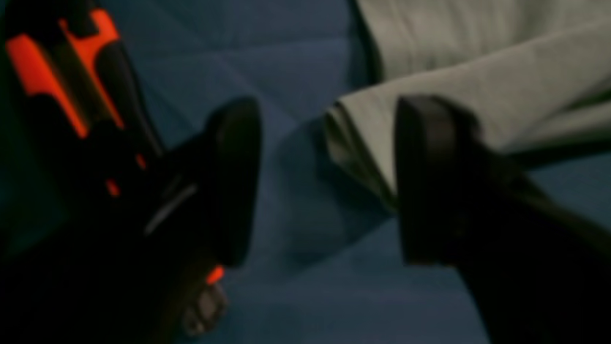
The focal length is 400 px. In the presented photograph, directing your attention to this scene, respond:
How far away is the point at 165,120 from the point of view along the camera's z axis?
18.9 centimetres

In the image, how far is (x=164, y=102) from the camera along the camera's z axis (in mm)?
190

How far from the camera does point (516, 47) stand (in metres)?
0.20

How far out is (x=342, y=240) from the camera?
0.19 metres

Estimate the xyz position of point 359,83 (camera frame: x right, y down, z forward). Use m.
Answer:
(0.028, -0.046, 0.200)

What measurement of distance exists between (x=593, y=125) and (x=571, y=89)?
1.07 inches

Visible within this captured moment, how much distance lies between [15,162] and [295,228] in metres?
0.12

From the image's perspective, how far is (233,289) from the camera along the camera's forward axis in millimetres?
188

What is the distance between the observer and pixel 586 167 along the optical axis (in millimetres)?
213

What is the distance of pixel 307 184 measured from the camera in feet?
0.64

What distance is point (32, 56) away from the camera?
0.17m

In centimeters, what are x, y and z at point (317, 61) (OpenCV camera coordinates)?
(0.6, -5.6, 19.8)

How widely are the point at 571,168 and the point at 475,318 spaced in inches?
3.96

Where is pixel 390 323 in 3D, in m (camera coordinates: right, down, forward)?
(0.042, 0.074, 0.194)

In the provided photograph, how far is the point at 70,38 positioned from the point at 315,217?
13.1 cm

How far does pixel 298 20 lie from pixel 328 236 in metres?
0.11

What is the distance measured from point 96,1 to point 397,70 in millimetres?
142

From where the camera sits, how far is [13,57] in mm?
171
